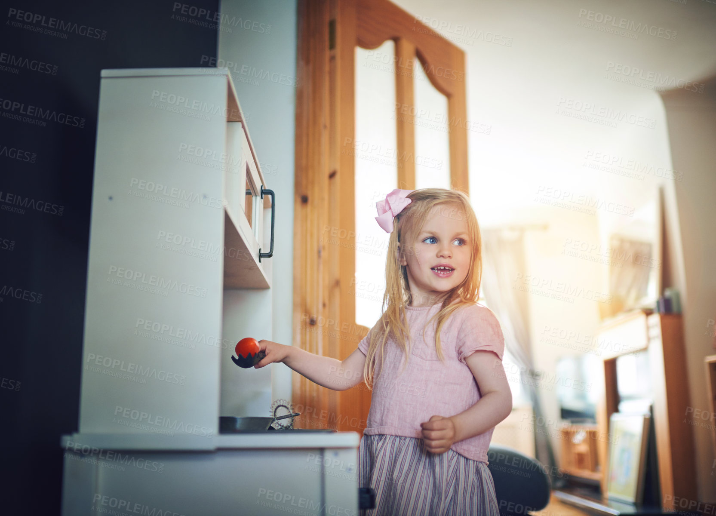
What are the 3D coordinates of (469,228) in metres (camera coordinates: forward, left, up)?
(1.41, -0.28, 0.08)

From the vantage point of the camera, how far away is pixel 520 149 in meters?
4.77

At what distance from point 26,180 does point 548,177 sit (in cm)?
507

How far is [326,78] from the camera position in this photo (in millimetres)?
1961

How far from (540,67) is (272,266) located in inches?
105

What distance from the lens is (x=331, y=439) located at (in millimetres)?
835

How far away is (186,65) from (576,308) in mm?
5386

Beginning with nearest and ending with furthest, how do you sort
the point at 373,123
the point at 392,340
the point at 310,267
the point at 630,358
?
1. the point at 392,340
2. the point at 310,267
3. the point at 373,123
4. the point at 630,358

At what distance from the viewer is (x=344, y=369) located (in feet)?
4.66

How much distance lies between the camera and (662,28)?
3.34 meters

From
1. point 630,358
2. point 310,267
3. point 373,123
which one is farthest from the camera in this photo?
point 630,358

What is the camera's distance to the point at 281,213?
1875mm

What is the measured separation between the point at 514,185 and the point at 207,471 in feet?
16.8

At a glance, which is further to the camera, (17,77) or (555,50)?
(555,50)

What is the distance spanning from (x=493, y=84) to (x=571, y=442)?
348 cm

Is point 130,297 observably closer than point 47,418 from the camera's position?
Yes

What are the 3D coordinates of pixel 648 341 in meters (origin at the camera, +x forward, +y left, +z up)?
(3.92, -2.03, -0.58)

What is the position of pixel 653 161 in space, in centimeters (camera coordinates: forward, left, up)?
(426, -225, 74)

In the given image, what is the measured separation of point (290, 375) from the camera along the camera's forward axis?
5.83 feet

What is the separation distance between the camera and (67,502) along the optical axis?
80cm

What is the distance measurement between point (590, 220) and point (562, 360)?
1.60m

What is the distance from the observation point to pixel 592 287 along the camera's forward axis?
6066 mm

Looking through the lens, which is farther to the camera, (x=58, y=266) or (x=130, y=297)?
(x=58, y=266)
